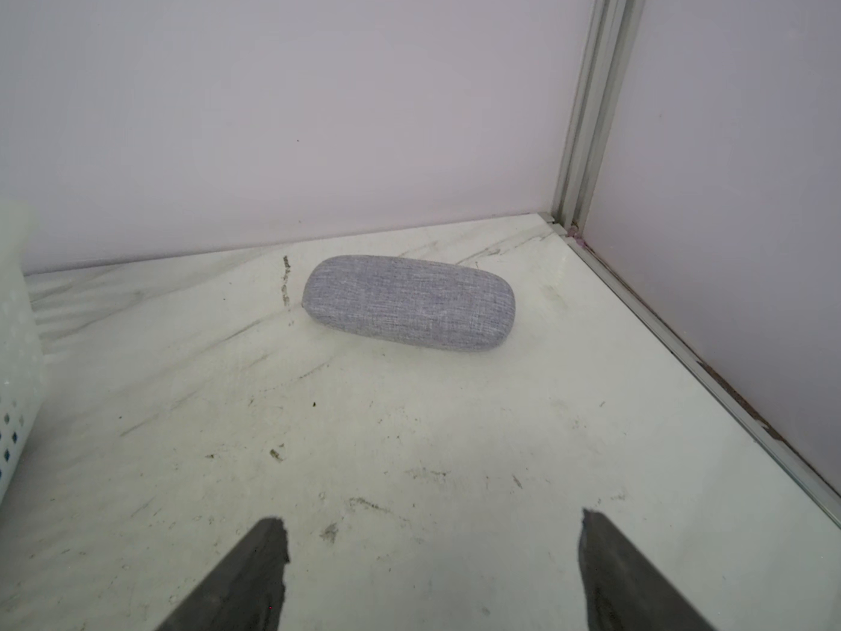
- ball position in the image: no ball in this image
- grey case (x, y): (409, 301)
